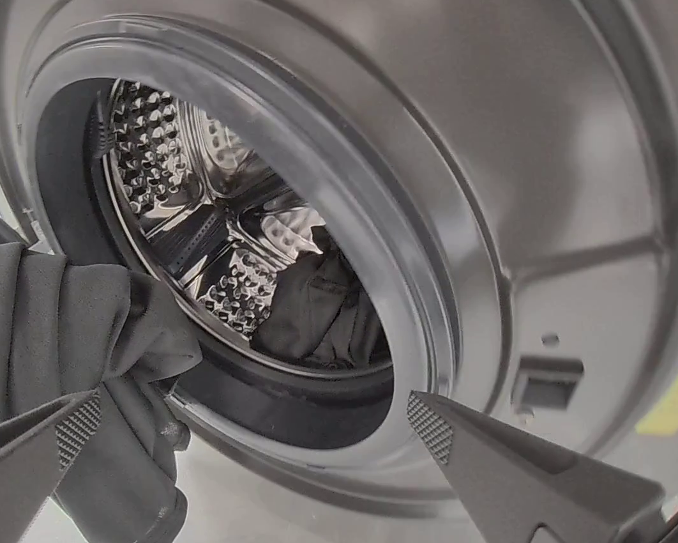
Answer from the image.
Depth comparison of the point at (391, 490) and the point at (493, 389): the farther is the point at (391, 490).
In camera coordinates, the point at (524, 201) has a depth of 3.0 inches.
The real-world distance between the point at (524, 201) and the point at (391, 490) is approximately 8.9 inches.
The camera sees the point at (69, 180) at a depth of 7.9 inches.
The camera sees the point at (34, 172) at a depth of 6.3 inches.
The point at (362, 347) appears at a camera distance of 11.5 inches.
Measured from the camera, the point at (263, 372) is 12.7 inches away.
